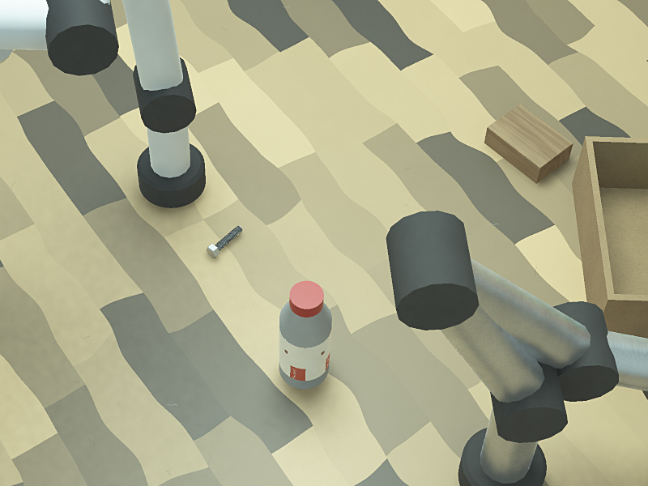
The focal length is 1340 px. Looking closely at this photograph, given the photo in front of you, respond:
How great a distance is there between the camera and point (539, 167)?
1.38 m

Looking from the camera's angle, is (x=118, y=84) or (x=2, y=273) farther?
(x=118, y=84)

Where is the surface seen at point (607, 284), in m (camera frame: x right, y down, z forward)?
(0.263, 0.039, 1.235)

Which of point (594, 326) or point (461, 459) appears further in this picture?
point (461, 459)

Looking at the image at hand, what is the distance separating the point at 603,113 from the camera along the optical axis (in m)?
1.47

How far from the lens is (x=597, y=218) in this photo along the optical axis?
1.28m

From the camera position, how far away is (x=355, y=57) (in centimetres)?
150.7

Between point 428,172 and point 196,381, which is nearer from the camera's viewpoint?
point 196,381

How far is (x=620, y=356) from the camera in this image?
1082mm

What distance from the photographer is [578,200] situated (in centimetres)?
136.8

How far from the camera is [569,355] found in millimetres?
1051

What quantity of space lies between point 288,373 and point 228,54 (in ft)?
1.43

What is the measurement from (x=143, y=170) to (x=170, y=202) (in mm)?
42

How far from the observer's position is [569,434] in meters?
1.22

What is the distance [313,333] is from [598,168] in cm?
38.6

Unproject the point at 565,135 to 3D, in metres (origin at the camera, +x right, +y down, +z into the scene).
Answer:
(0.262, -0.116, 1.446)

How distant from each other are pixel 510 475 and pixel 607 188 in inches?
15.28

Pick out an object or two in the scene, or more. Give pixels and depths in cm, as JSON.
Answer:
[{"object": "bolt", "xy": [223, 242], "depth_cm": 133.2}]
